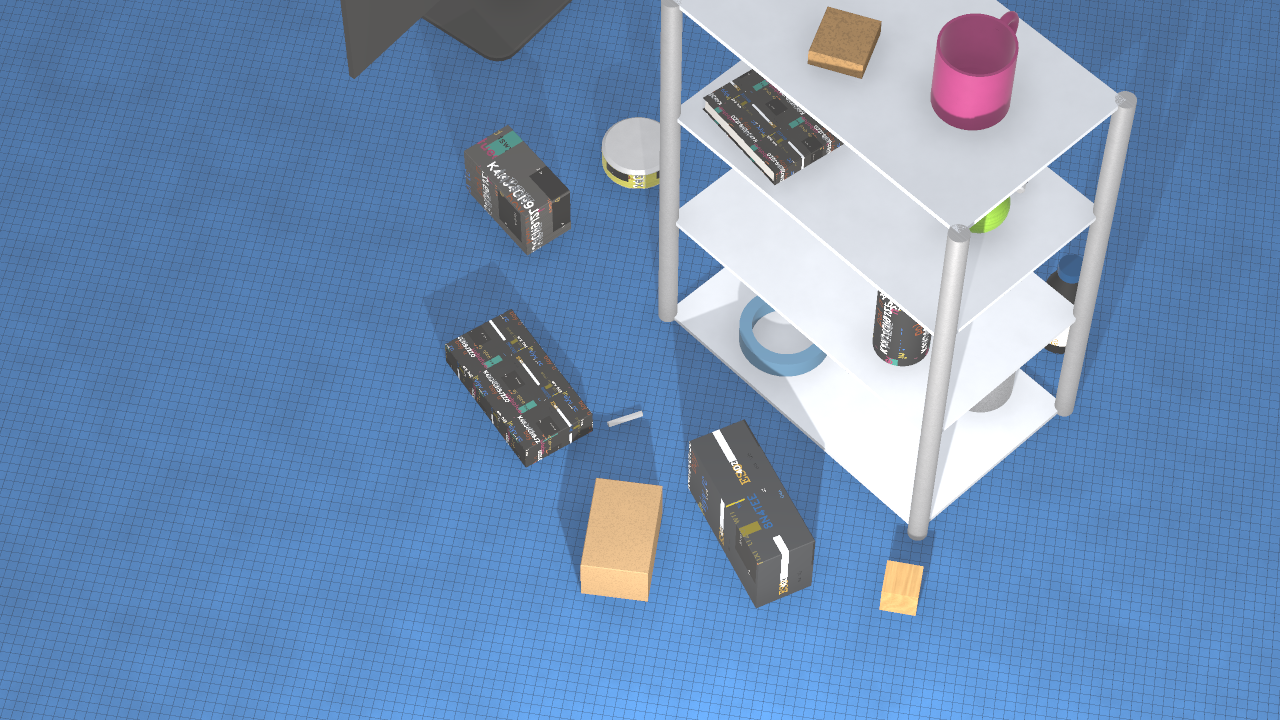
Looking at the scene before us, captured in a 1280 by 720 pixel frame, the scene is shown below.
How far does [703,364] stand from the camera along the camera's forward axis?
3597mm

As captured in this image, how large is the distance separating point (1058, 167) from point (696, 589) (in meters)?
0.709

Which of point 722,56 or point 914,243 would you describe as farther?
point 722,56

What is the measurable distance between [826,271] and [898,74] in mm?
366

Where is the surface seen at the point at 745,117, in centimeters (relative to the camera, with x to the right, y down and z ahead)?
(10.8, -24.9, 330.1)

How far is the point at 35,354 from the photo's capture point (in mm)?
3604

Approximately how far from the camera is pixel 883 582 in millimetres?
3396

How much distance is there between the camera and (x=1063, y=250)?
3684 millimetres

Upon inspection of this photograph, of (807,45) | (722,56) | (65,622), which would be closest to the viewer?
(807,45)

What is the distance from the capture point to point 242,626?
11.191ft

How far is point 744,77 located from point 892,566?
54.2 centimetres

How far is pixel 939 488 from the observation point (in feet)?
11.482

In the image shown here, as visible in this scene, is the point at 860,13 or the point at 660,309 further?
the point at 660,309

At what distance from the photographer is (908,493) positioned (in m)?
3.496

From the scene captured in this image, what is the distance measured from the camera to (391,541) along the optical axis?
11.382 ft

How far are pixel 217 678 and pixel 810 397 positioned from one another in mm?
723

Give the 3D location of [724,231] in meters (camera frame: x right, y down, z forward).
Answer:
(0.091, -0.139, 3.468)
